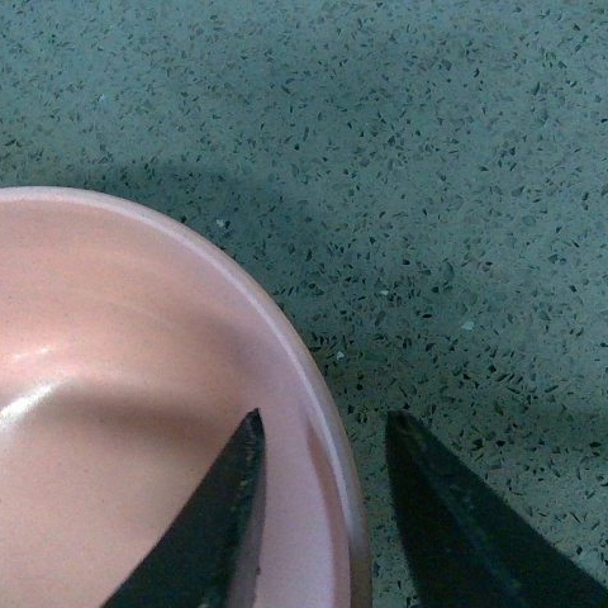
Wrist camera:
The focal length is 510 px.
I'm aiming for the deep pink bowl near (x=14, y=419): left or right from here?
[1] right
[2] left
2
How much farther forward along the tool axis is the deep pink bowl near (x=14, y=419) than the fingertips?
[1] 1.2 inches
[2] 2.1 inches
1
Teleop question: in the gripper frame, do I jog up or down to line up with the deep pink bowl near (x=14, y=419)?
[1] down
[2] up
1
